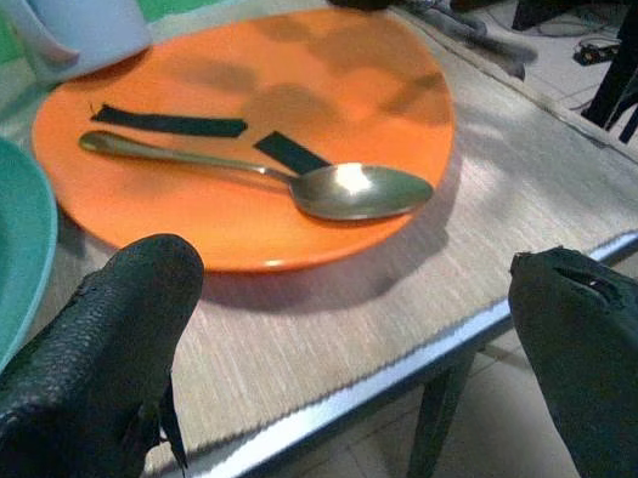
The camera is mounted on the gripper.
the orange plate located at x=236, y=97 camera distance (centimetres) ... 29.1
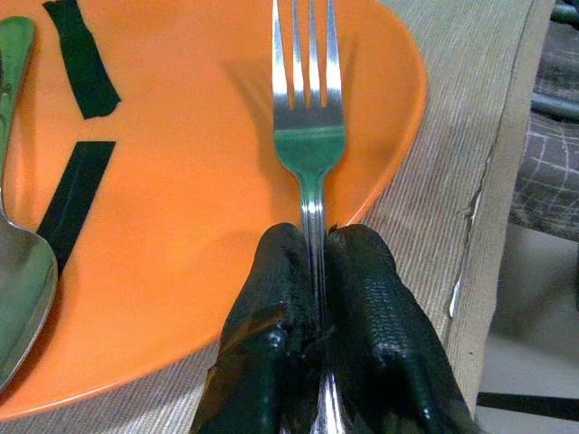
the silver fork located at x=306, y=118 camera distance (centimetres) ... 12.0
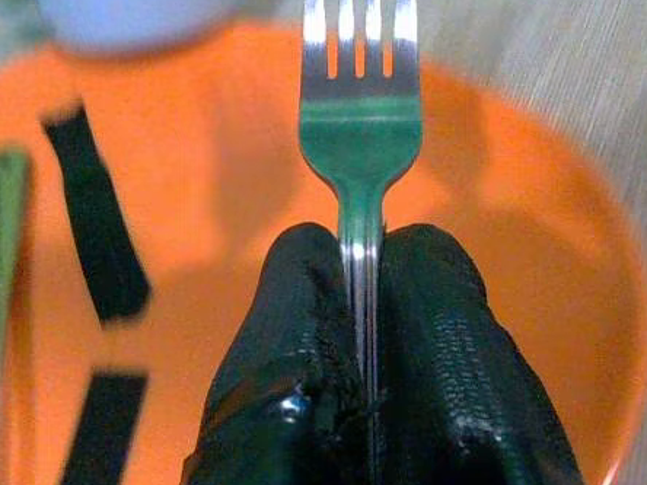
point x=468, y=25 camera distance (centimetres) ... 20.4
